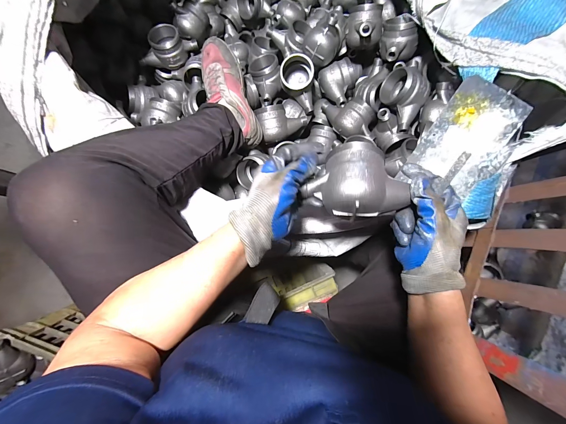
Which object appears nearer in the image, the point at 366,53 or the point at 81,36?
the point at 81,36

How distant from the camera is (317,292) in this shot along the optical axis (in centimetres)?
51.1

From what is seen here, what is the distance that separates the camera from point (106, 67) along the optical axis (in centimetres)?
62.2

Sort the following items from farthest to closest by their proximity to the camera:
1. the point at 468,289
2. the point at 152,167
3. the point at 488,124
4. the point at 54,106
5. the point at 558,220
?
the point at 558,220, the point at 468,289, the point at 488,124, the point at 54,106, the point at 152,167

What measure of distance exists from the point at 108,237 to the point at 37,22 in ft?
1.158

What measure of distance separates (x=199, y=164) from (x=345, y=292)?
13.45 inches

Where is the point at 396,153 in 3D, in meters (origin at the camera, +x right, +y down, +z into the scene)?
(0.259, -0.134, 0.584)

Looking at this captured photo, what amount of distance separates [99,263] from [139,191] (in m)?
0.092

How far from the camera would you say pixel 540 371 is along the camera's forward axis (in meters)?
0.373

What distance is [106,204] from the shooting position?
0.911 ft

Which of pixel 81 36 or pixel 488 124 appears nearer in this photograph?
pixel 488 124

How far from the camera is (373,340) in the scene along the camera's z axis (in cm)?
41.3

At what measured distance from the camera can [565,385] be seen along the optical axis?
0.342 m

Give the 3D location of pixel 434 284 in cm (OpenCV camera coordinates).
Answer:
(16.7, 8.0, 28.1)

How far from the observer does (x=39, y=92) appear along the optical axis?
15.02 inches

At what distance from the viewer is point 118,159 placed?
305mm

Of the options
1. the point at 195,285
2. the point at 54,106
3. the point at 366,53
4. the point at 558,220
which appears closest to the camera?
the point at 195,285

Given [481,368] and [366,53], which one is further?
[366,53]

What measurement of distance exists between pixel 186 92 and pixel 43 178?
0.533 metres

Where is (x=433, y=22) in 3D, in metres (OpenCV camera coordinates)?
(0.312, -0.392, 0.526)

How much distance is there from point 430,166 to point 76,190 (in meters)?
0.497

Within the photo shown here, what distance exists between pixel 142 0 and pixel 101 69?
0.864 ft

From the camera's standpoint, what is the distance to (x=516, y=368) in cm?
40.2
